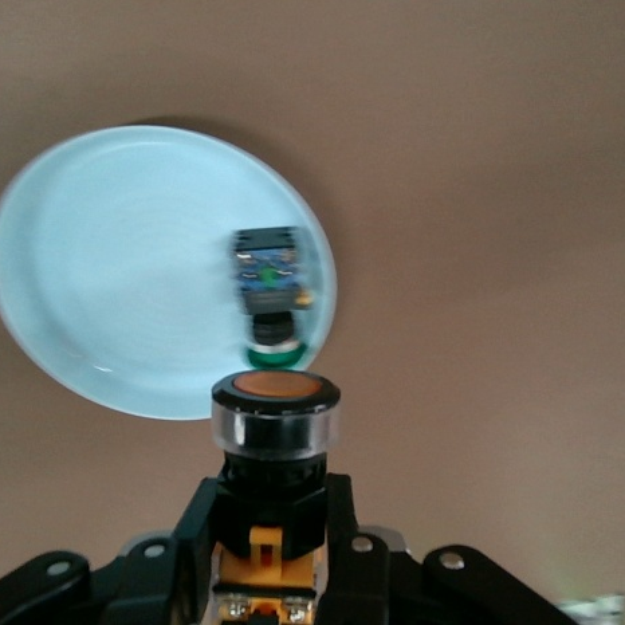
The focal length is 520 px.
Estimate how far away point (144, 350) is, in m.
0.331
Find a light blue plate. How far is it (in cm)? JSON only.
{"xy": [110, 268], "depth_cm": 30.0}
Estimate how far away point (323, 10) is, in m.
0.238
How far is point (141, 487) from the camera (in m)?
0.399
